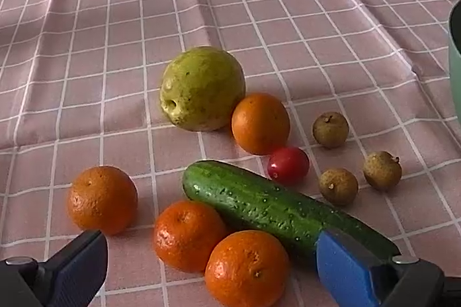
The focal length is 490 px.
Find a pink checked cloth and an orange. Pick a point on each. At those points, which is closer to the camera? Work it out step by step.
Pink checked cloth: at (45, 88), depth ≈ 44.7 cm
Orange: at (247, 268), depth ≈ 24.7 cm
Compare the depths: 24.7 < 44.7
Closer to the camera: orange
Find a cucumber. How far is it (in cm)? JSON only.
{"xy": [247, 199], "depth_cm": 28.9}
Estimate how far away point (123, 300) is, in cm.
28.1
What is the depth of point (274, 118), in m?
0.342
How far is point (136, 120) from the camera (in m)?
0.401
